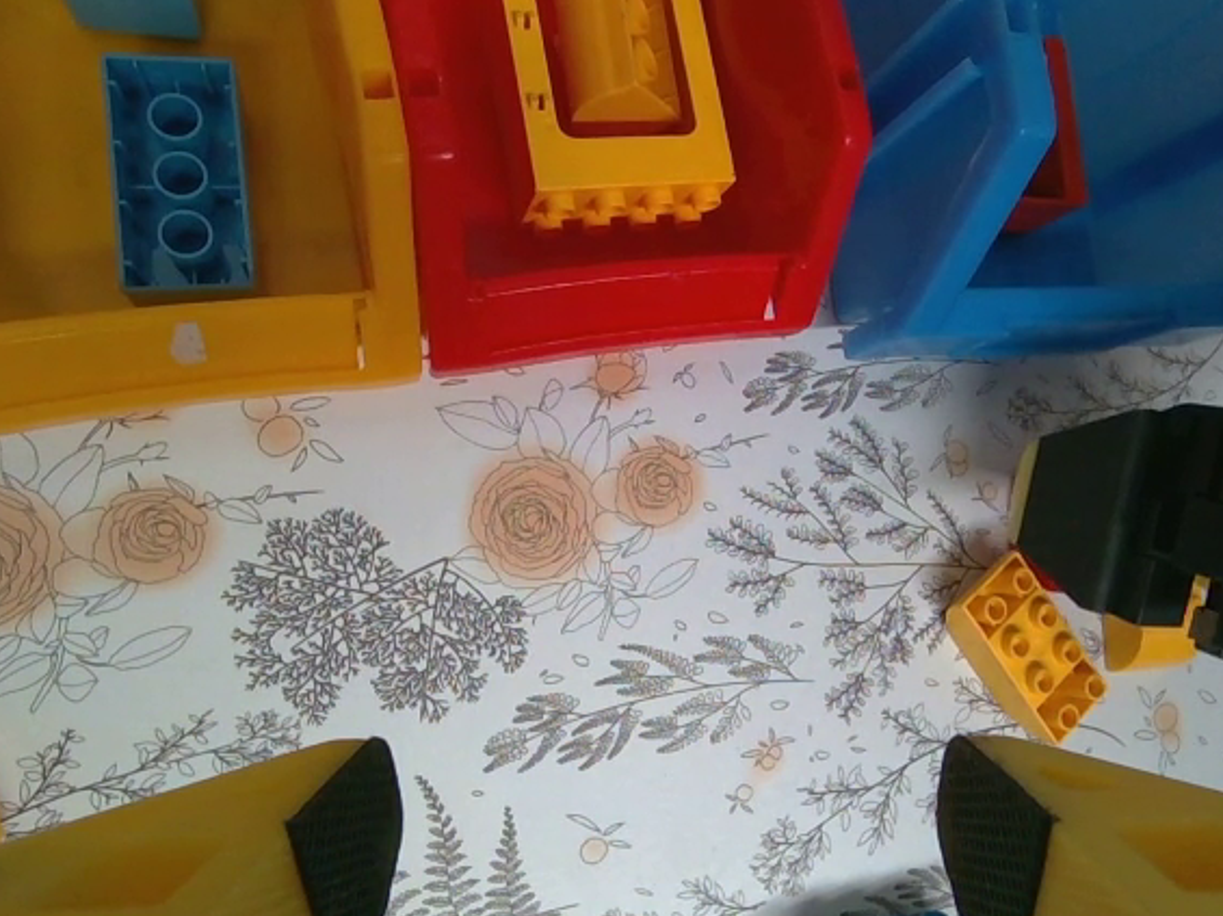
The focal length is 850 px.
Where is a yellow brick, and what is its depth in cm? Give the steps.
Location: (1005, 624)
Opposite edges: (978, 585), (1075, 723)
Size in pixels = √((1075 - 978)² + (723 - 585)²) = 169 px
Physical size ≈ 6.0 cm
Depth = focal length · physical size / size in pixels = 850 · 6.0 / 169 = 30.2 cm
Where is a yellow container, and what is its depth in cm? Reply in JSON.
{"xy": [53, 343], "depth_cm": 19.1}
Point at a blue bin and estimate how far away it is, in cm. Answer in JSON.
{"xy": [1202, 46], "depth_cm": 29.8}
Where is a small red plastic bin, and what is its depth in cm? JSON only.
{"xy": [509, 293], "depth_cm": 22.3}
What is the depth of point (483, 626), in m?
0.256
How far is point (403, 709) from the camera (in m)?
0.246
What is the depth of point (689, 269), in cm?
24.1
